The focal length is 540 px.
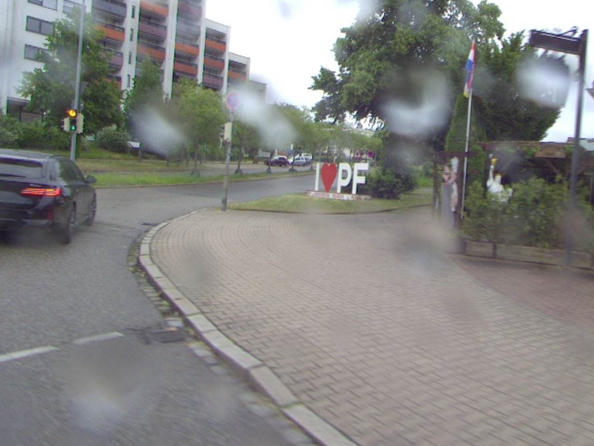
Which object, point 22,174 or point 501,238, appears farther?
point 501,238

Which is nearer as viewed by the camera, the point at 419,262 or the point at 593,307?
the point at 593,307

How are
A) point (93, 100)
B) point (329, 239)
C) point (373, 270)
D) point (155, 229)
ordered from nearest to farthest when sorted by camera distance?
point (373, 270) → point (329, 239) → point (155, 229) → point (93, 100)

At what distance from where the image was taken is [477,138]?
1800cm

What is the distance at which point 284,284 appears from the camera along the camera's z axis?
754 cm

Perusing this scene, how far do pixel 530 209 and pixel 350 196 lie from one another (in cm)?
1512

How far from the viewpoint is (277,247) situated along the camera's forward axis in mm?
11102

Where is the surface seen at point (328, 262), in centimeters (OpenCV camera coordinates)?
(58, 66, 953)

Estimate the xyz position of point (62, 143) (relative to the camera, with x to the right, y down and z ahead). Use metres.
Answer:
(-19.42, -6.49, 48.33)

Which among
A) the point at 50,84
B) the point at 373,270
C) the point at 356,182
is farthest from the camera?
the point at 50,84

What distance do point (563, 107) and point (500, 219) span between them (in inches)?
93.9

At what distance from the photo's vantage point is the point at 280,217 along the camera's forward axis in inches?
704

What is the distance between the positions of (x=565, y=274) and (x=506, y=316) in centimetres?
341

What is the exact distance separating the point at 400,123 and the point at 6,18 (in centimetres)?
4256

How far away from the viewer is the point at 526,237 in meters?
10.0

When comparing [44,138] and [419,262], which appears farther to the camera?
[44,138]

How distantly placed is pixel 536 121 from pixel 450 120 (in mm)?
3220

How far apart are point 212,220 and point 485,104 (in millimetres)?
9703

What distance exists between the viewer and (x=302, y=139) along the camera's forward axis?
5592 cm

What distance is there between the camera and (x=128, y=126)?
161 feet

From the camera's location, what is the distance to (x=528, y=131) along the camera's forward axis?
18.3m

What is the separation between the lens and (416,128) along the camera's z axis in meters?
28.9

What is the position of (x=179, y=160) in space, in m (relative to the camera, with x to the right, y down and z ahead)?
(-13.08, -6.83, 63.42)
